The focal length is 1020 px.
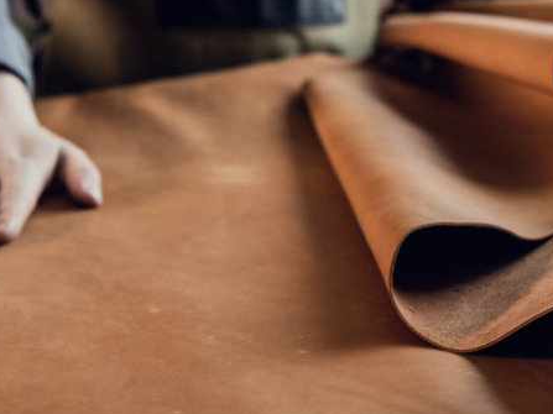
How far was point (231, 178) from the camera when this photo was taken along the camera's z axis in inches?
32.8

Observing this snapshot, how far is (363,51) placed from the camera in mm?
1296

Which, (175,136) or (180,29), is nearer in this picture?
(175,136)

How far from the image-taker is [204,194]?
0.80 m

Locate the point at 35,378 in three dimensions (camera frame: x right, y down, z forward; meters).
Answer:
(-0.13, 0.09, 0.56)

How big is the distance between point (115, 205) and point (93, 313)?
18 cm

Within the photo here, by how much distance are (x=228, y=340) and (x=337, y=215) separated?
0.20 m

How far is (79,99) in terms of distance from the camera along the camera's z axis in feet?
3.40

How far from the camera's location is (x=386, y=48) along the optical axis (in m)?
1.09

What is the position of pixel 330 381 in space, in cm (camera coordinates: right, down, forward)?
(3, 9, 54)

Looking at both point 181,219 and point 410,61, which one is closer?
point 181,219

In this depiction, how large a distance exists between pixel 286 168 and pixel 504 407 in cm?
39

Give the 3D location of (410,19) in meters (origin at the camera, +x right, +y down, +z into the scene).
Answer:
(0.14, -0.20, 1.06)

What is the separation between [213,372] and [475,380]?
0.46 ft

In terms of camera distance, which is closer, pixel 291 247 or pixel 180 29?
pixel 291 247

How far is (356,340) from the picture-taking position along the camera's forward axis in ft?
1.90

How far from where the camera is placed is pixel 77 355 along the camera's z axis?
0.58 metres

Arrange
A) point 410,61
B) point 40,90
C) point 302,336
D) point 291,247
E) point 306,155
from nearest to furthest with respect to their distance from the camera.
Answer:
point 302,336 < point 291,247 < point 306,155 < point 410,61 < point 40,90

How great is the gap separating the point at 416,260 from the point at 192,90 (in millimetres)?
428

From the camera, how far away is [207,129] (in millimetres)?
941

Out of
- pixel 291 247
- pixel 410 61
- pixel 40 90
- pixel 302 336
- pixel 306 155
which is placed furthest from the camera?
pixel 40 90

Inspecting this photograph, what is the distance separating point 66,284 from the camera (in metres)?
0.67

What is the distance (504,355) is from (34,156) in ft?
1.42
